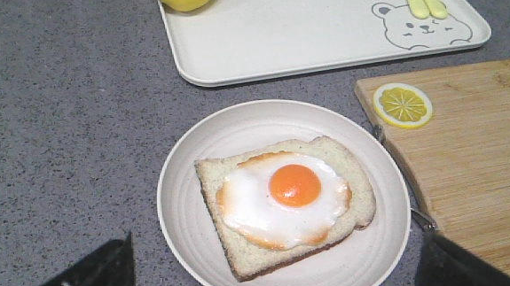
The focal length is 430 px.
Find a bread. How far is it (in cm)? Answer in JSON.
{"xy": [250, 260], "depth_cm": 31.4}
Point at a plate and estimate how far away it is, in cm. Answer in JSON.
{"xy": [327, 281], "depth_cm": 32.3}
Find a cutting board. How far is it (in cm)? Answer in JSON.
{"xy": [479, 166], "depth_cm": 39.5}
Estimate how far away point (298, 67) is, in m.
0.455
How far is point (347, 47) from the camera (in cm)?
49.6
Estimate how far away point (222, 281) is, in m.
0.311
